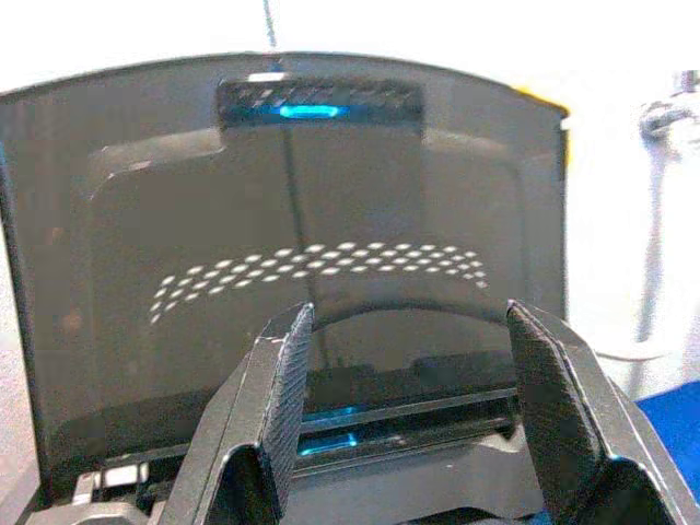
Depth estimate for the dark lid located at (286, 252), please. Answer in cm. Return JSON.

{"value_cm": 33.7}

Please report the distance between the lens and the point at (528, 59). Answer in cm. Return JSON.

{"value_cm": 51.6}

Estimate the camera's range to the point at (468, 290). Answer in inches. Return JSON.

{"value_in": 15.1}

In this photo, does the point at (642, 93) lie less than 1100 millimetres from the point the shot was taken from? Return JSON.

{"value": true}

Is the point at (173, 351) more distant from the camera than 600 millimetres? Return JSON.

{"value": false}

